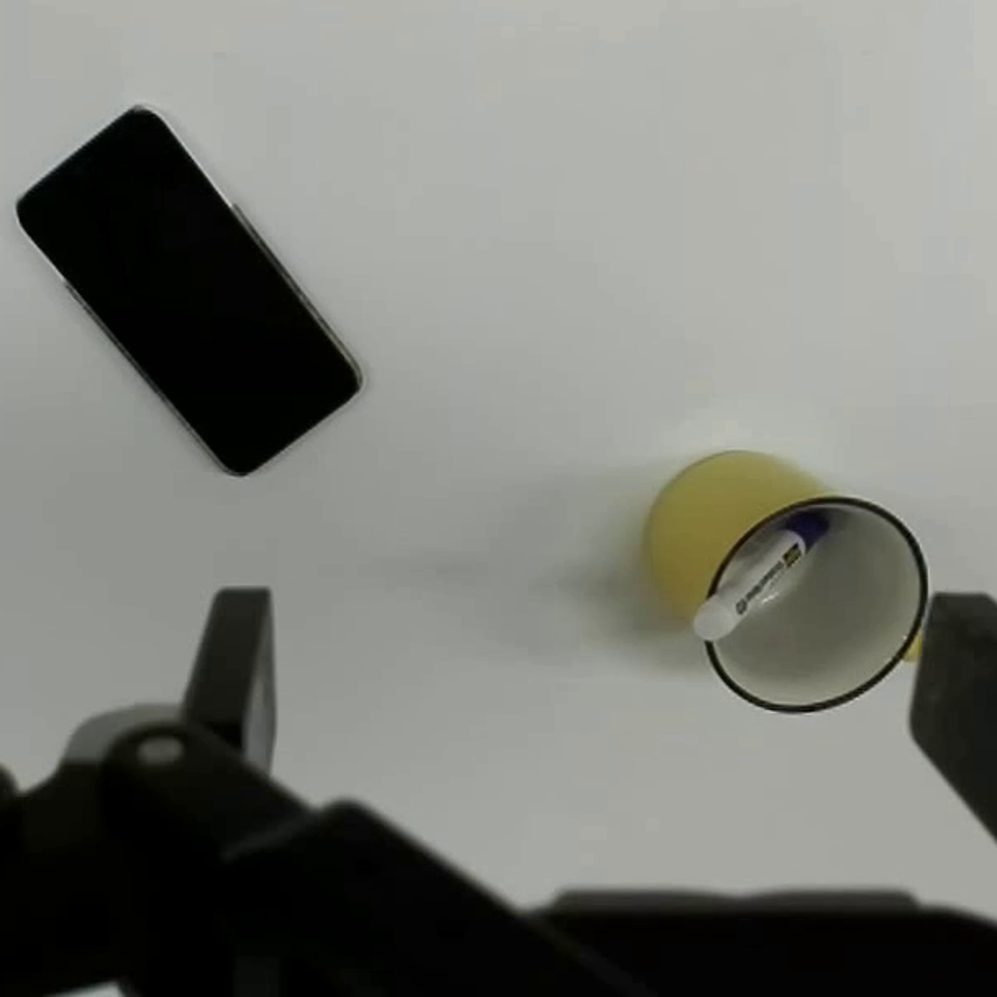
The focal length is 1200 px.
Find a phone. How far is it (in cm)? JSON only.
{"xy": [169, 269], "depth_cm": 49.0}
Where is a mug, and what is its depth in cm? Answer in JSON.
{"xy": [819, 643], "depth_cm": 53.0}
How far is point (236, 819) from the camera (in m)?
0.10
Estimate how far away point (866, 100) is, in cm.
51.2
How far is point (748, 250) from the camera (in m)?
0.53
